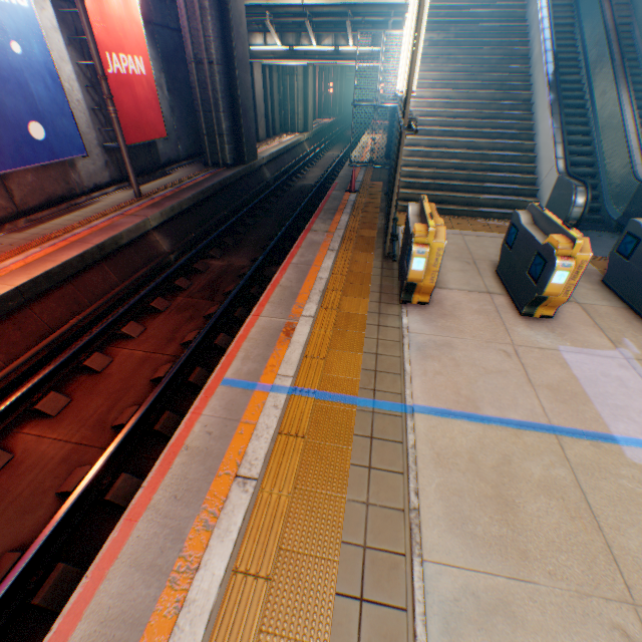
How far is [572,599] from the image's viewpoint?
7.79 feet

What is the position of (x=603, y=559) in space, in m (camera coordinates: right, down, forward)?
(2.27, 1.92, 2.58)

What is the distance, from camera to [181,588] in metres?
2.41

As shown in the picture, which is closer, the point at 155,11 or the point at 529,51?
the point at 529,51

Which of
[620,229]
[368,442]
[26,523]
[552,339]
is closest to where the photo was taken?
[368,442]

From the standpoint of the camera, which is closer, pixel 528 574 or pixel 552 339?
pixel 528 574

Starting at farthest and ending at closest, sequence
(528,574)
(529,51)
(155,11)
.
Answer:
1. (155,11)
2. (529,51)
3. (528,574)

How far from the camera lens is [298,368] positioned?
14.1 ft

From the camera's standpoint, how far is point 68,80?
9164mm

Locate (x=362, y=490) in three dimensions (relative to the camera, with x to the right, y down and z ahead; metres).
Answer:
(0.39, 1.59, 3.02)

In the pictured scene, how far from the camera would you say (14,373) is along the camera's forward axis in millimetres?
5723

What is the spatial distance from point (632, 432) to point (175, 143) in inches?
670

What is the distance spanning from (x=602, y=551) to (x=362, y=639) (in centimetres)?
208

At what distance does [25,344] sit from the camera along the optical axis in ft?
19.6

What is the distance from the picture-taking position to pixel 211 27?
12.0 metres

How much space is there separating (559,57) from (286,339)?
50.0 feet

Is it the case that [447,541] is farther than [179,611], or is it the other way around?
[447,541]

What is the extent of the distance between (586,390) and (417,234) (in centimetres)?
299

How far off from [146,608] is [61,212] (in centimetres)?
1070

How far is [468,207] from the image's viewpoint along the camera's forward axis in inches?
375

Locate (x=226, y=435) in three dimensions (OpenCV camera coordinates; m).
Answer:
(-1.02, 1.24, 3.47)

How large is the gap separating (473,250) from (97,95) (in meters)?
12.2

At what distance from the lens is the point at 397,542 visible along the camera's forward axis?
268 cm
